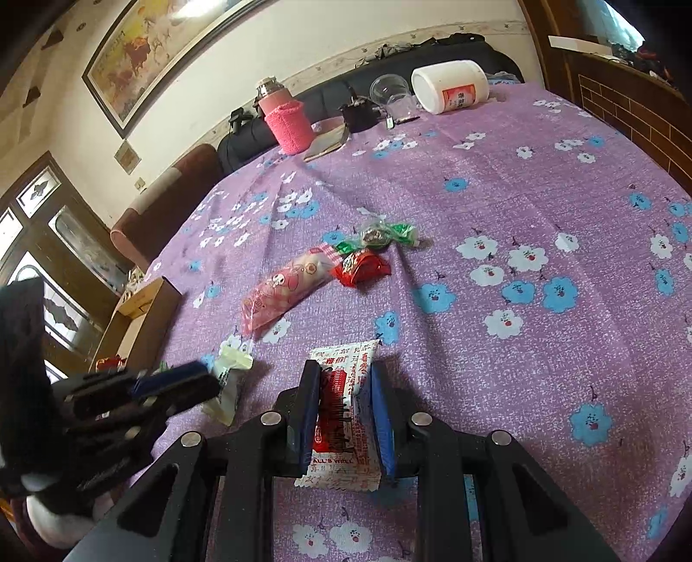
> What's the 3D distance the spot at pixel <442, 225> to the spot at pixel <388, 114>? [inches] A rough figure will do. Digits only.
14
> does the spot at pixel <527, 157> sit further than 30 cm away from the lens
no
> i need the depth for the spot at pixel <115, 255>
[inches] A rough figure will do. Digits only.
94
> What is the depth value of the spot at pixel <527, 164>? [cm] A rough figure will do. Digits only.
18
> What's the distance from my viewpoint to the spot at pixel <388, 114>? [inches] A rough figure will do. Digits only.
15
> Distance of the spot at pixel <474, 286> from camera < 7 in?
yes
